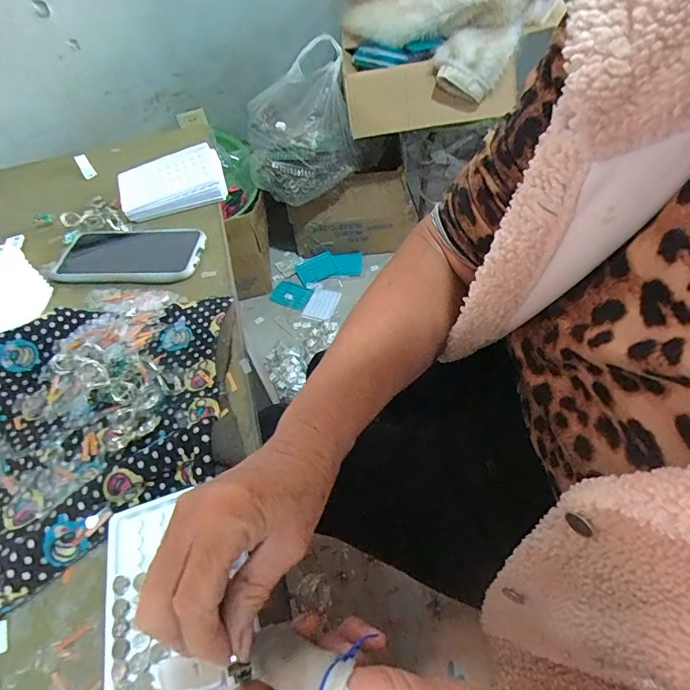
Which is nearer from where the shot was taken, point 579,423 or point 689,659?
point 689,659

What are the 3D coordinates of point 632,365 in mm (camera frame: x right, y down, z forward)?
(132, 9, 199)

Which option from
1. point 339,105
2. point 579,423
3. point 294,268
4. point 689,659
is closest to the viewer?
point 689,659

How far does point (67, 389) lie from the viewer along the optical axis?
0.401 metres

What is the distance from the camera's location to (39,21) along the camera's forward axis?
1.101 meters

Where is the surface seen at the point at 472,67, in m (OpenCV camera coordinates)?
(0.286, -0.622, 0.969)

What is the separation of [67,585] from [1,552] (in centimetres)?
5.1

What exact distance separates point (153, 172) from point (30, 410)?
1.178 feet

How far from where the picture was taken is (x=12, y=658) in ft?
0.923

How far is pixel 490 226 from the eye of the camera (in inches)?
11.39

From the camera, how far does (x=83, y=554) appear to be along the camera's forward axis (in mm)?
316

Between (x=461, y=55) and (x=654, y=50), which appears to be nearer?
(x=654, y=50)

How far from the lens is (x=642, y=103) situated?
0.166 m

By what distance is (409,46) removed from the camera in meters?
1.044

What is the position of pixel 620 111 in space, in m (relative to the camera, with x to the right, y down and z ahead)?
(0.108, -0.092, 0.170)

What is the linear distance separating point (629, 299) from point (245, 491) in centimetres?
20.6

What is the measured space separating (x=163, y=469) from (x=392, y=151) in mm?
1226

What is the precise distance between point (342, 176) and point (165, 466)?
111.8cm

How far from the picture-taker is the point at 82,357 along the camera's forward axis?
41.5 cm

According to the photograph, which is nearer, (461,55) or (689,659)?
(689,659)

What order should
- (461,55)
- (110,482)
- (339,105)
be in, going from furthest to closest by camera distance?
(339,105) → (461,55) → (110,482)

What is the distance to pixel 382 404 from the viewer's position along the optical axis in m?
0.304

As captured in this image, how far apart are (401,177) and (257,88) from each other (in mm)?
510
